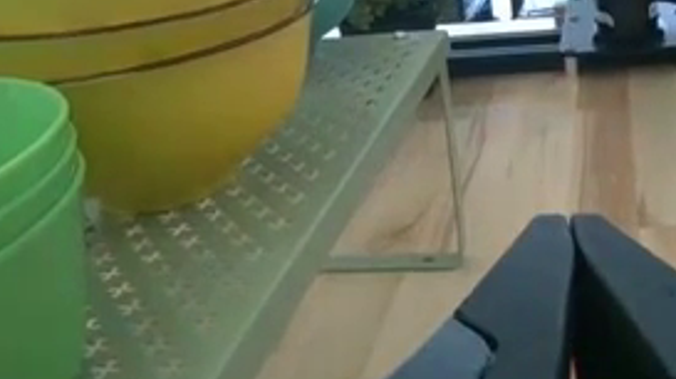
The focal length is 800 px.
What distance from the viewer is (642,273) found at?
82mm

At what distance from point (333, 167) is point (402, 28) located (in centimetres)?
40.9

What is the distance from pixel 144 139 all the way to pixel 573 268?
16.6cm

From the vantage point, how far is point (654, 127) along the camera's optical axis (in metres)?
0.571

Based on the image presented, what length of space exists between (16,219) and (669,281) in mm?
112

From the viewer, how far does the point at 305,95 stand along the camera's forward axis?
35.1cm

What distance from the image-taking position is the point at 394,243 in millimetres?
495

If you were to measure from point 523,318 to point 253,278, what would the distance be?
152 millimetres

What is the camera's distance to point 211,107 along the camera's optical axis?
9.11 inches

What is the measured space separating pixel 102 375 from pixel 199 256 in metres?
0.049

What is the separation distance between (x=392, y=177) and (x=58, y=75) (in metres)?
0.381

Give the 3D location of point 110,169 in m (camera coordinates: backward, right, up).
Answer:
(-0.239, -0.061, 0.006)

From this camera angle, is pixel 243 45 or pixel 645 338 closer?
pixel 645 338

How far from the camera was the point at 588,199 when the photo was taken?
49.5 cm

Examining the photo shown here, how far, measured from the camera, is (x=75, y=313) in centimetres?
17.8

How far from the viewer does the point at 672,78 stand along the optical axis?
2.143 feet

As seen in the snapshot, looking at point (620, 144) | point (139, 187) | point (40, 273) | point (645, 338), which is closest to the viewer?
point (645, 338)

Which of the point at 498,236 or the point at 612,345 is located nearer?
the point at 612,345

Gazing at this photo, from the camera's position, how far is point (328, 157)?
28.1 centimetres

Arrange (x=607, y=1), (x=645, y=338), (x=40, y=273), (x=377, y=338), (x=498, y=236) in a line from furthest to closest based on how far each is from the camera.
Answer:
1. (x=607, y=1)
2. (x=498, y=236)
3. (x=377, y=338)
4. (x=40, y=273)
5. (x=645, y=338)

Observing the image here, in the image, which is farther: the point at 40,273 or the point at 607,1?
the point at 607,1

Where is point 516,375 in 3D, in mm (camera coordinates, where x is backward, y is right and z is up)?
(-64, 14, -15)

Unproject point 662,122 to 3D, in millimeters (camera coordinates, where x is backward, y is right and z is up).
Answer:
(-573, 244, 49)
